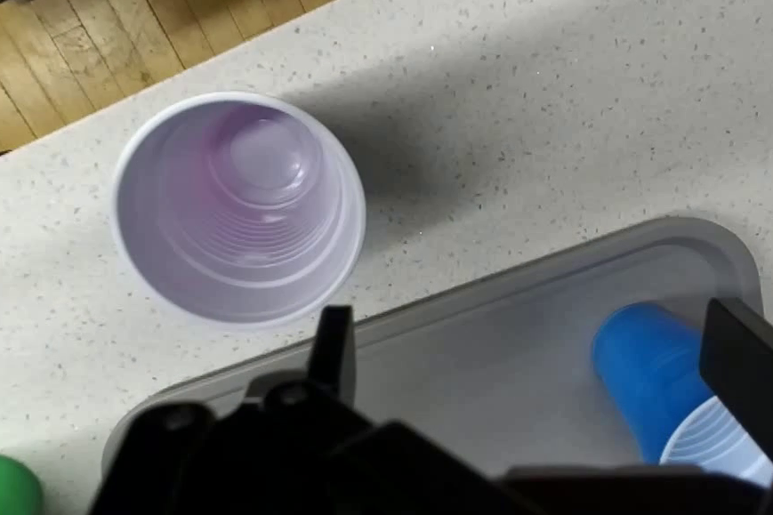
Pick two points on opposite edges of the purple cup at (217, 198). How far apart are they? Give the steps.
True span ≈ 9.1 cm
Edge pixels: (121, 156), (355, 260)
Apparent span = √((355 − 121)² + (260 − 156)²) = 256 px
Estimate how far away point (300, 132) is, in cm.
34.8
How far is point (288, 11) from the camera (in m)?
1.142
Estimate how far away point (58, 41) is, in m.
1.115
